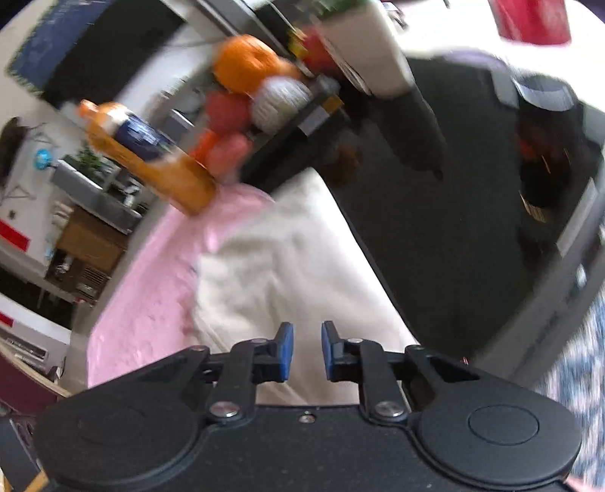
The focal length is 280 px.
Comparing how far the point at (89, 298) and the point at (500, 295) are from the camera, the farther is the point at (89, 298).
The estimated distance from the point at (467, 229) to the point at (447, 96) is 18.4 centimeters.
Checking the point at (141, 155) against the point at (467, 229), the one with less depth is the point at (467, 229).
Looking through the camera, the point at (224, 167) is about 38.4 centimeters away.
Seen from the camera, the point at (109, 340) lies at a depth of 50.7 centimeters.
In camera coordinates, the point at (447, 96) has a depth of 25.5 centimeters.
